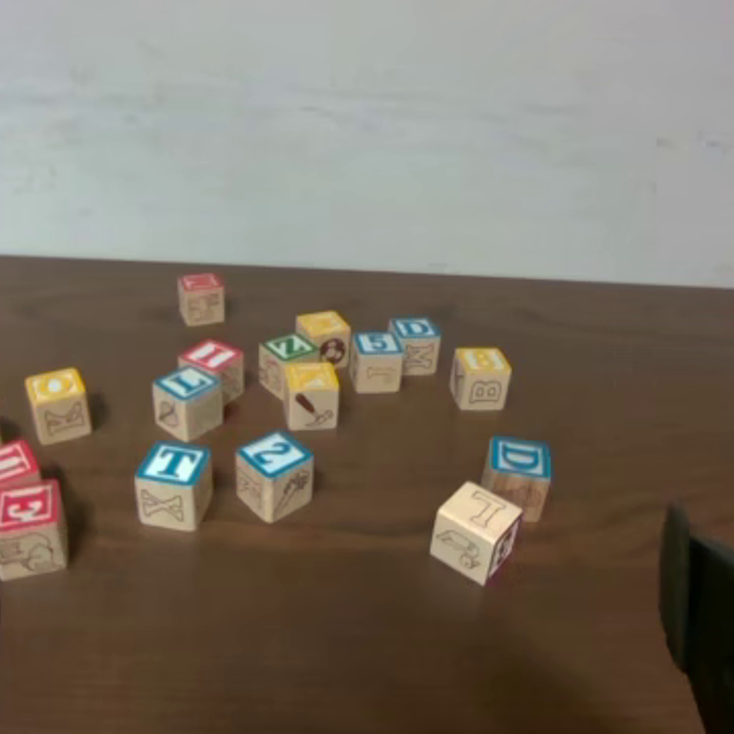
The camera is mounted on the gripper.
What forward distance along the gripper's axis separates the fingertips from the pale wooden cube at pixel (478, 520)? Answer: About 17.6 centimetres.
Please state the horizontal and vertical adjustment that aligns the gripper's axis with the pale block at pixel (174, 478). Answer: Move the gripper 7.3 centimetres left and 11.0 centimetres down.
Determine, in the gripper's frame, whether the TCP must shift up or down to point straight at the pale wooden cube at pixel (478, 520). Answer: Go down.
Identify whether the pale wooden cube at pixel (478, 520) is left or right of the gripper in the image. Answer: From what I can see, right.
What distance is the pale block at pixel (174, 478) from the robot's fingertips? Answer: 23.5 centimetres away.
